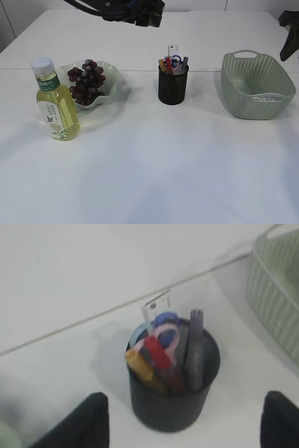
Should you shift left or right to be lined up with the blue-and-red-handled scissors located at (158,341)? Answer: left
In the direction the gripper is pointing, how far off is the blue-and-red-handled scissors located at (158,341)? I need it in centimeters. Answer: 18.7 cm
